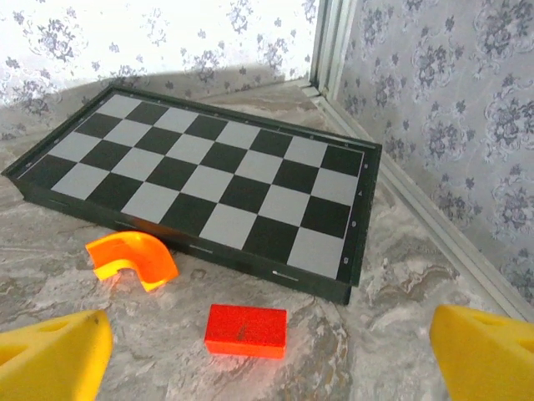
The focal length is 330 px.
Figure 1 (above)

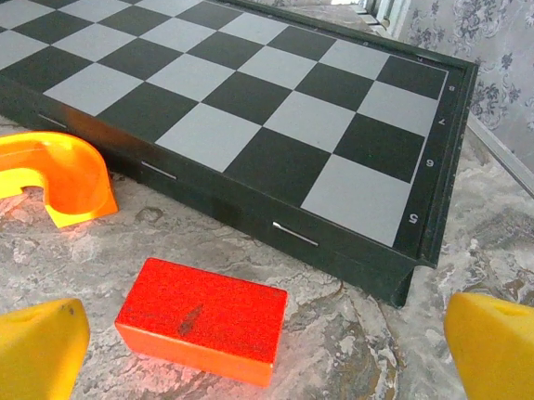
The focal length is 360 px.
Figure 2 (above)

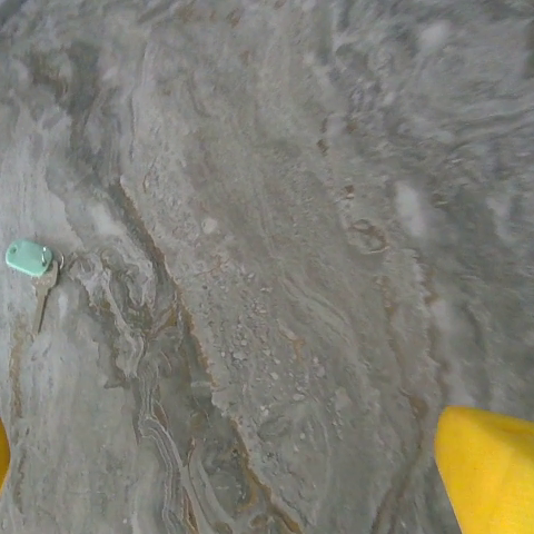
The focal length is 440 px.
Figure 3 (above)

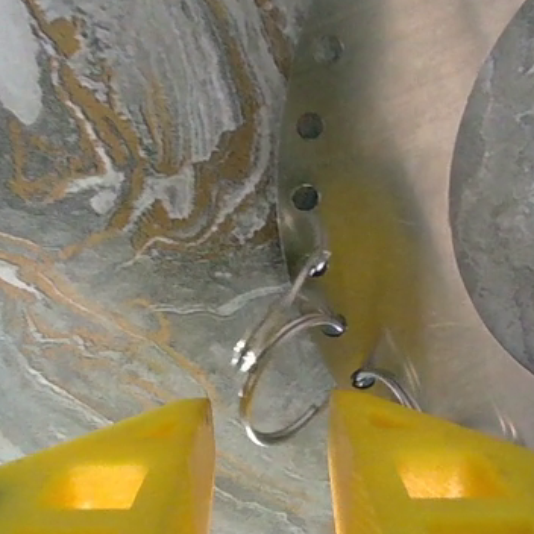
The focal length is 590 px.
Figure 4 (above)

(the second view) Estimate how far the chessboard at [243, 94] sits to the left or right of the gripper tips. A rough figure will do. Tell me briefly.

Something like 12 millimeters left.

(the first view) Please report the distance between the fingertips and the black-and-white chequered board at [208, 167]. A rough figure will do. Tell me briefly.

259 millimeters from the fingertips.

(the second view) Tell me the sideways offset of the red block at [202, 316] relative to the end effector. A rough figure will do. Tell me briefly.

24 millimeters left, roughly.

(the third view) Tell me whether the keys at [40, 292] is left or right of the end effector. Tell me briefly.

I'd say left.

